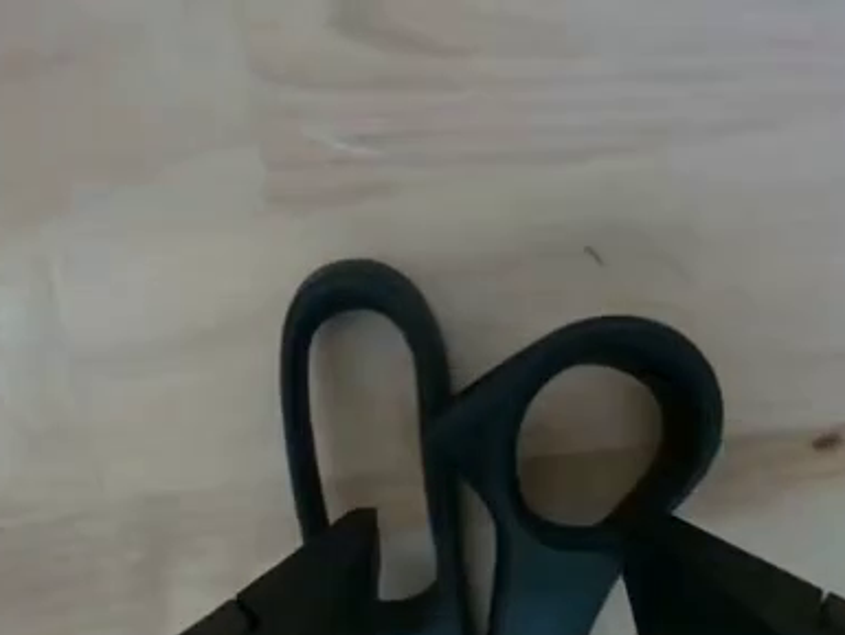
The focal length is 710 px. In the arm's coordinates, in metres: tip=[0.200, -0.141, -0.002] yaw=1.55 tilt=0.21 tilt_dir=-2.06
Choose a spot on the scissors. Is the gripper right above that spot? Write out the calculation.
Scissors: at (545, 622)
Going straight down, the gripper lands at: (501, 509)
Error right in the picture ≈ 0.007 m
Error up in the picture ≈ -0.020 m
Picture right, in the arm's axes = (cos(yaw), sin(yaw)) = (cos(1.55), sin(1.55)) = (0.021, 1.000)
Picture up, in the arm's axes = (-sin(yaw), cos(yaw)) = (-1.000, 0.021)
Move = error right · picture right + error up · picture up = 0.007 · (0.021, 1.000) + (-0.020) · (-1.000, 0.021) = (0.020, 0.007) m
Target = tip + move = (0.200, -0.141) + (0.020, 0.007) = (0.220, -0.134) m
Length of the move = √(0.020² + 0.007²) = 0.021 m
Lined up (within 0.02 m)? 0.021 ≥ 0.02, so no
